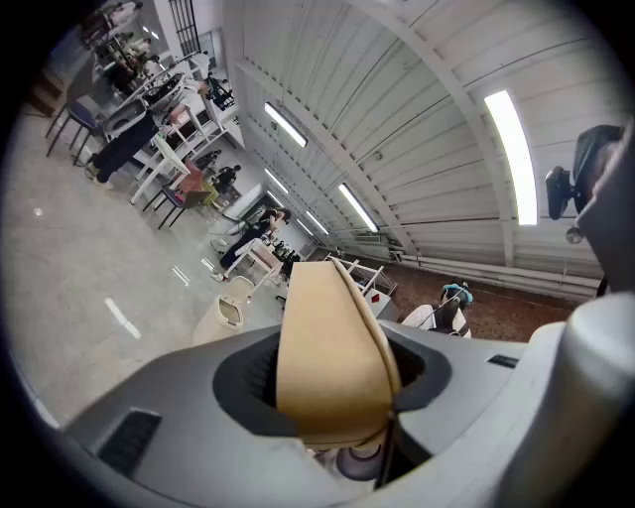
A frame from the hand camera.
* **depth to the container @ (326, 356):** 0.08 meters.
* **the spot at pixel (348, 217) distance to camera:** 4.37 meters.
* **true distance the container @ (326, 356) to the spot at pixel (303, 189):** 5.35 meters.
